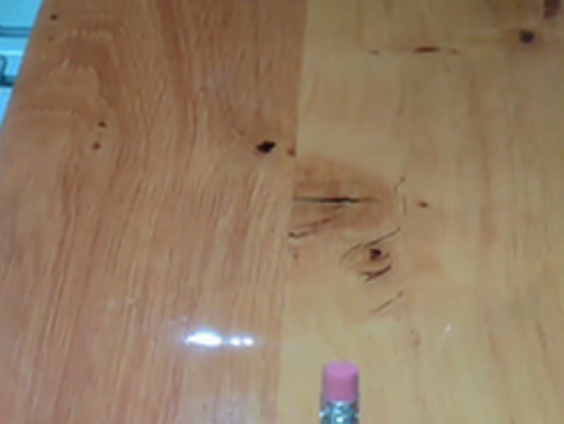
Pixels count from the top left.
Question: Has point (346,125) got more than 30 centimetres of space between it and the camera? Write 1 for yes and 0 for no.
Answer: 1

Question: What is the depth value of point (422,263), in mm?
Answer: That's 503 millimetres.

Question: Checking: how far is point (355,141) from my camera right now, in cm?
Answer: Close to 55.7 centimetres.

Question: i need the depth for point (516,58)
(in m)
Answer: 0.599 metres.

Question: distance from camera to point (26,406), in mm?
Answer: 448 millimetres, roughly.

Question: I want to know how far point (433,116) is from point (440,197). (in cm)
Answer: Just about 5.8 centimetres.

